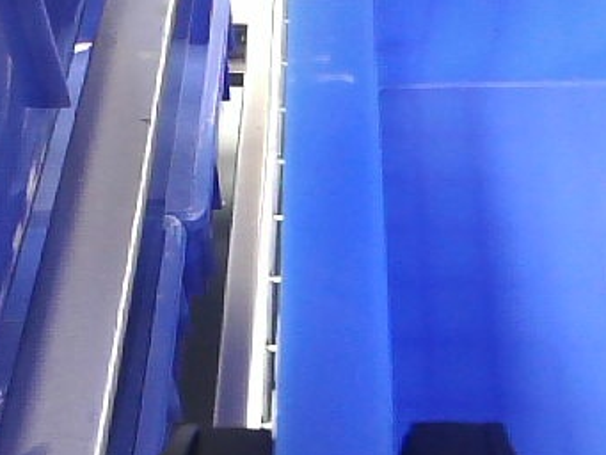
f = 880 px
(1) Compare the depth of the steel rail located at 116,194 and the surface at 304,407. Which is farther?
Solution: steel rail located at 116,194
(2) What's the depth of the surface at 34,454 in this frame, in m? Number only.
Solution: 0.306
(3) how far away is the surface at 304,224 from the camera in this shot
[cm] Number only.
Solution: 13.0
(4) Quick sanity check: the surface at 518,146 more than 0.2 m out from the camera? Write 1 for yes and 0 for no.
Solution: 1
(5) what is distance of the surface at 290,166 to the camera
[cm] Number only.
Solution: 13.8
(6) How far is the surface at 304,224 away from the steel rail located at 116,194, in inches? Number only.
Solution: 10.0
